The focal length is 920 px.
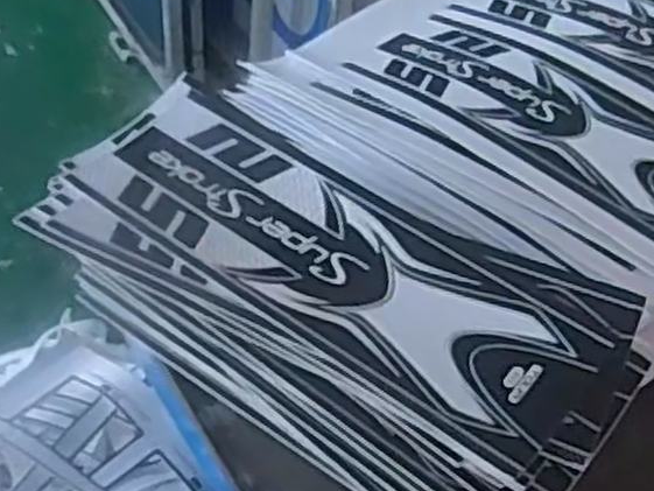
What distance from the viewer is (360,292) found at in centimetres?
42.2

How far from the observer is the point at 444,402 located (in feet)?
1.25

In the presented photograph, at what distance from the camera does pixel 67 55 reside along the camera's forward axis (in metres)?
2.52

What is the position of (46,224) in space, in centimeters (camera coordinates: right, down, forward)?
(-13.1, -1.0, 44.7)

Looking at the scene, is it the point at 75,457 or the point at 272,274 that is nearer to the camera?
the point at 272,274

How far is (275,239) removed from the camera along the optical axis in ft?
1.46

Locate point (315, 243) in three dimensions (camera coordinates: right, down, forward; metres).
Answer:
(-0.005, -0.001, 0.443)

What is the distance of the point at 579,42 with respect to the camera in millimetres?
608

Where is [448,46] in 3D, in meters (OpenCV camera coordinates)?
(0.084, -0.137, 0.627)

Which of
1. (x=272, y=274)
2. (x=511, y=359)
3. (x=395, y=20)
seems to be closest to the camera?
(x=511, y=359)

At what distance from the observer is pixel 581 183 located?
522 mm

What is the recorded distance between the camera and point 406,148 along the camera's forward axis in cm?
54.8

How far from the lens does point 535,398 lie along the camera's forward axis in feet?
1.24

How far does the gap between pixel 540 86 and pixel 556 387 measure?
0.26 metres

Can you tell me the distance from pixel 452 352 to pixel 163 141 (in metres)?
0.20

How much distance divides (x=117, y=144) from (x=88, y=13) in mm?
2217

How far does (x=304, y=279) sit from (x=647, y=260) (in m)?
0.19

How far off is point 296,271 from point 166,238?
0.06 metres

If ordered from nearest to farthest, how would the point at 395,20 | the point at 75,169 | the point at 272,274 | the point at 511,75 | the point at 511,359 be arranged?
the point at 511,359, the point at 272,274, the point at 75,169, the point at 511,75, the point at 395,20

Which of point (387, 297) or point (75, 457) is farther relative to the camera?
point (75, 457)

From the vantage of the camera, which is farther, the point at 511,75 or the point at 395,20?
the point at 395,20

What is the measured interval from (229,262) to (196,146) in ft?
0.28

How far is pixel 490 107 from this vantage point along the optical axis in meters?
0.57
